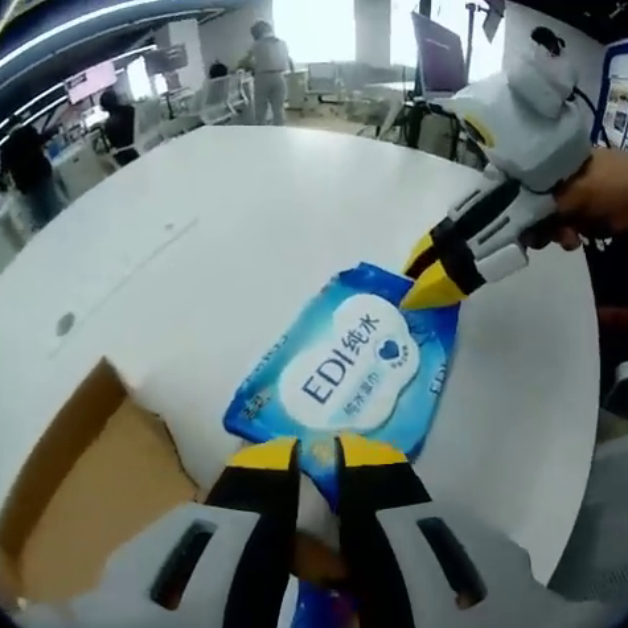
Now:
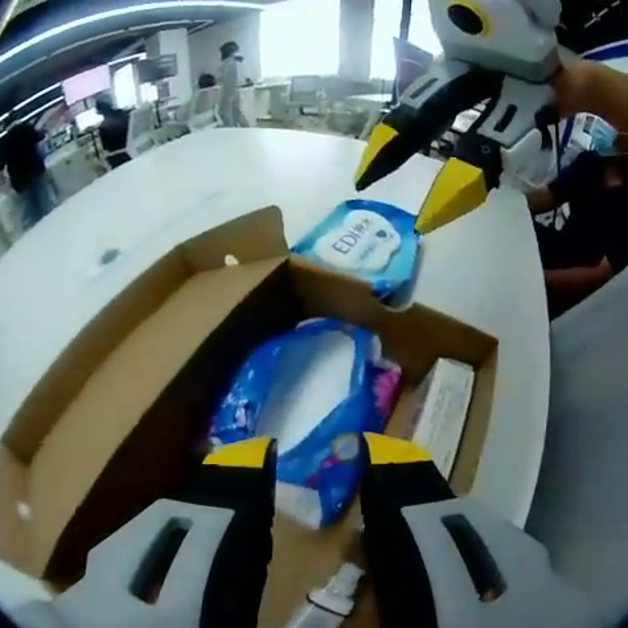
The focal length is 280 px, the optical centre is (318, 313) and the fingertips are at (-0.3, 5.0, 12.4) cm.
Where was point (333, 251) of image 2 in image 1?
[305, 399]
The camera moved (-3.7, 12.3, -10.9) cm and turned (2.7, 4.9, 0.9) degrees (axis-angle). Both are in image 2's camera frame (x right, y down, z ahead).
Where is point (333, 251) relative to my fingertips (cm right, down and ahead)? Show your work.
Match in image 1: (305, 399)
Lens distortion: small
With the camera's turn undone = (305, 399) rotated by (-2.7, -4.9, -0.9) degrees = (282, 415)
Shift in y = 415 - 251 = 164 px
Pixels from centre = 415 - 313 = 102 px
Depth = (focal length * move down - pixels from centre * move ahead) / shift = (280 * 12.3 - 102 * (-10.9)) / 164 = (3444 - (-1111.8)) / 164 = 4555.8 / 164 = 27.8 cm
Right of the camera = (x - centre x) * depth / focal length = (333 - 318) * 27.8 / 280 = 1.5 cm
Down from the camera = (y - centre y) * depth / focal length = (251 - 313) * 27.8 / 280 = -6.2 cm
From the fingertips = (right, down, depth) - fingertips = (1.5, -6.2, 27.8) - (-0.3, 5.0, 12.4) = (1.8, -11.2, 15.4) cm
Between the fingers? no
